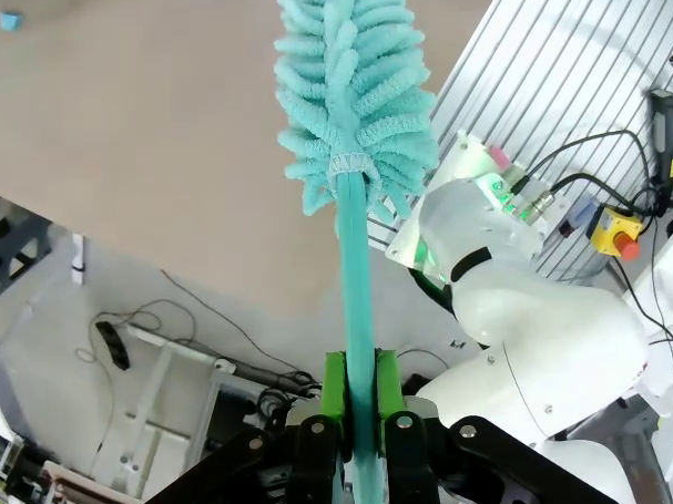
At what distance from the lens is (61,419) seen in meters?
2.63

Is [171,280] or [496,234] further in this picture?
[171,280]

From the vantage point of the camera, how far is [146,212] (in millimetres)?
487

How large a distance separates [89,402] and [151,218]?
8.739ft

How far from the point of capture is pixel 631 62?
1.503ft

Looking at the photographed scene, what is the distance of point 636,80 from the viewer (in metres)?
0.47

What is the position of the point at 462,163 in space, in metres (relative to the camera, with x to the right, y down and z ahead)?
(0.189, -0.133, 0.574)

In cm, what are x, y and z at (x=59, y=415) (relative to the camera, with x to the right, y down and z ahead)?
(-231.2, 135.4, 259.1)

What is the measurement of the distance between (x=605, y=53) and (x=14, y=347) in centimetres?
330.0

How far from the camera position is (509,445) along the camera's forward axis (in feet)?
0.29

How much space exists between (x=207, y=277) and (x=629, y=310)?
0.51 m

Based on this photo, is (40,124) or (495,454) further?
(40,124)

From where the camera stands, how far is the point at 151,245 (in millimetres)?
516

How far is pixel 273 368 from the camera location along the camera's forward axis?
6.467 feet

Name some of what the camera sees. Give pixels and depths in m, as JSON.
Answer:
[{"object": "duster handle", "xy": [354, 265], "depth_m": 0.137}]

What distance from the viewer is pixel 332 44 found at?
5.58 inches

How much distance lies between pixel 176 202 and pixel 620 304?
503mm

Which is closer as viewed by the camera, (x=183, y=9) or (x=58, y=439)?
(x=183, y=9)
